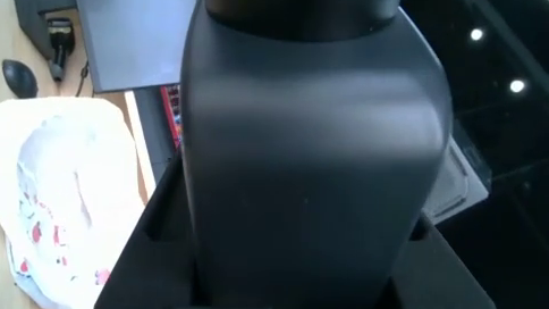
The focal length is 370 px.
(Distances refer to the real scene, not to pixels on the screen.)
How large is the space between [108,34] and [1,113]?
1.598ft

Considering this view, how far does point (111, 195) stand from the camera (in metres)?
0.641

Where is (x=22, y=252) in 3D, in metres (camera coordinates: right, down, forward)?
(-0.291, 0.114, 0.409)

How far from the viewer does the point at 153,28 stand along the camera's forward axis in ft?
2.949

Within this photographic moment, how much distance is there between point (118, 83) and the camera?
2.665 ft

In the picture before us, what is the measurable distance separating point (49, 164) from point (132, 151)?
145 mm

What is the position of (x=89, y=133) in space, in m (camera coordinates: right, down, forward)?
(-0.321, -0.036, 0.618)

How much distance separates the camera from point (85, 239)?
2.097ft

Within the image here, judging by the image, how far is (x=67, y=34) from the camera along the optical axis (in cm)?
91.6

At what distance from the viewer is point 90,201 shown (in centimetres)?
66.6

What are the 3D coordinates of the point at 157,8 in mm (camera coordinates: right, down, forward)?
(-301, -373, 918)

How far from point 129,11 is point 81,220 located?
522mm

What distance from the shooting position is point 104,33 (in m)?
0.834

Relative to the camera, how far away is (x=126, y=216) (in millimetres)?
624

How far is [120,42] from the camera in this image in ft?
2.776
